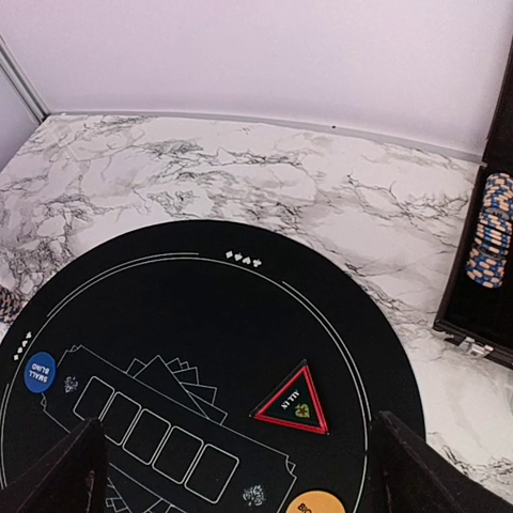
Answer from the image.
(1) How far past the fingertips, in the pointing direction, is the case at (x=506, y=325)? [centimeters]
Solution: Roughly 14.2 centimeters
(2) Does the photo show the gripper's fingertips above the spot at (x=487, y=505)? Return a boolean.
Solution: True
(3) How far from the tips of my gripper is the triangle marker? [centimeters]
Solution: Roughly 22.0 centimeters
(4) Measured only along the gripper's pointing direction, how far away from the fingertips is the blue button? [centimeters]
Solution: Roughly 21.0 centimeters
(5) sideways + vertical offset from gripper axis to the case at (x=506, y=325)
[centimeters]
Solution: Right: 23.8 centimeters, down: 8.2 centimeters
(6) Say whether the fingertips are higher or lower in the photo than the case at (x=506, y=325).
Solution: Lower
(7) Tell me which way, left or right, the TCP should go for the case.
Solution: Right
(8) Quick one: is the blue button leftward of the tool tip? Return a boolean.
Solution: True
